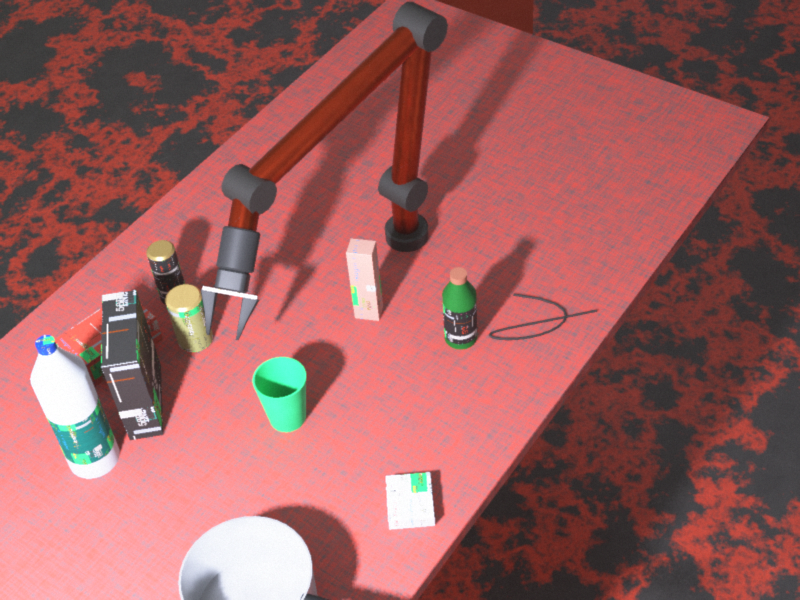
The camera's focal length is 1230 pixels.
Q1. Estimate the distance that separates the bottle near x=459, y=311 and the box near x=365, y=279. Tell me briefly.
A1. It comes to 0.19 metres.

Q2. What is the direct line distance between the can near x=164, y=267 and the spot at pixel x=428, y=499? Tell me briefly.
A2. 0.67 metres

Q3. From the camera, how far is the can near x=164, y=267? Tell me briefly.
A3. 2.28 metres, roughly.

